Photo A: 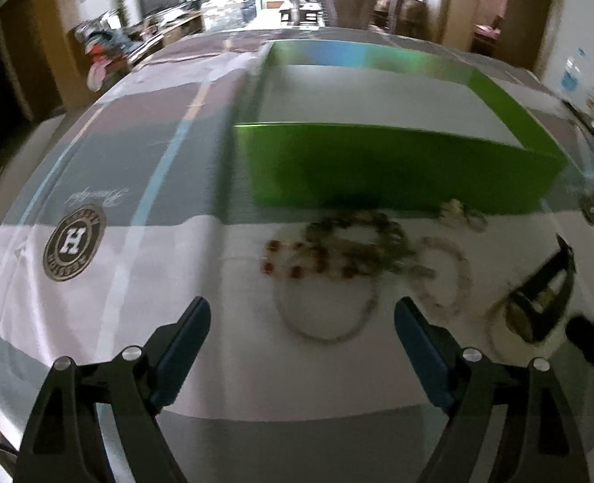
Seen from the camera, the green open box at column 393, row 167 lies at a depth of 0.16 meters.
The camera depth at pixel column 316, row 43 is 0.25 meters.
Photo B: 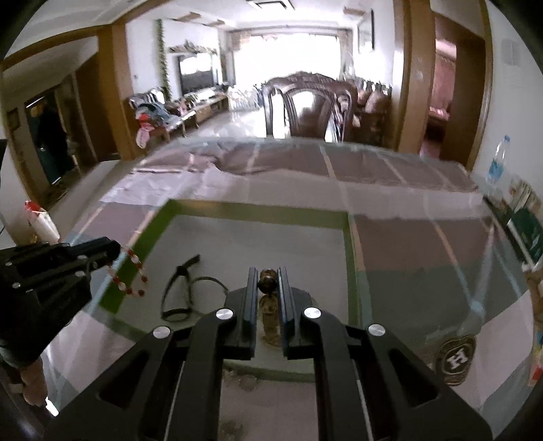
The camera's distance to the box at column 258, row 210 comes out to 0.28 meters.
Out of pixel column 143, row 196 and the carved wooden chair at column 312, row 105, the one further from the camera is the carved wooden chair at column 312, row 105.
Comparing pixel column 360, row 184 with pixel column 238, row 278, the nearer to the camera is pixel column 238, row 278.
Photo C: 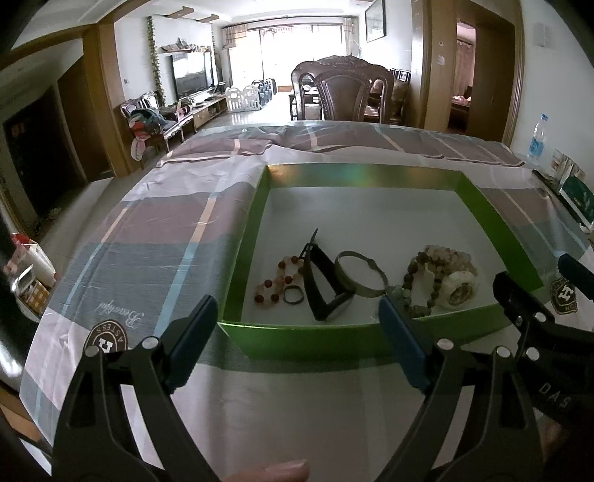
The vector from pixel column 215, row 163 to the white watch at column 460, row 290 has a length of 0.47 meters.
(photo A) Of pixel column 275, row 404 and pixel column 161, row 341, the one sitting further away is pixel column 275, row 404.
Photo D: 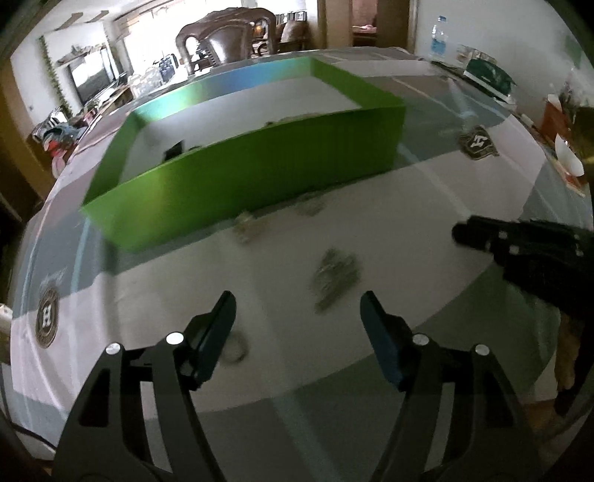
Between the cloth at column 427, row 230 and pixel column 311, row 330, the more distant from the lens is the cloth at column 427, row 230.
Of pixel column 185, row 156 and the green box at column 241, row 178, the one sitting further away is the green box at column 241, row 178.
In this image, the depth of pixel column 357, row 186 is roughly 0.20 meters.
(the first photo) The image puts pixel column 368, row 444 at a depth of 0.11 meters.
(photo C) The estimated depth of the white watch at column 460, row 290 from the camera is 0.17 meters.
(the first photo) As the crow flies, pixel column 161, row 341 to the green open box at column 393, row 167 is 0.16 meters.
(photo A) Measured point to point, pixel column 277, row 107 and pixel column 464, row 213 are 0.22 meters apart.
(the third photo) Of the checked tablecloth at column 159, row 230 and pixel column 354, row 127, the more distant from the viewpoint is pixel column 354, row 127.
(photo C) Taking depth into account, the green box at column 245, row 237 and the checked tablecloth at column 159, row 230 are 0.20 meters apart.
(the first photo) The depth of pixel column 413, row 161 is 0.15 meters.
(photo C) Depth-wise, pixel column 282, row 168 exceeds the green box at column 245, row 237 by 0.08 meters.
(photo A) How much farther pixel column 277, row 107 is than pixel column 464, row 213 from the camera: 0.08 meters.
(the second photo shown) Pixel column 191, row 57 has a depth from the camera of 3.07 meters.
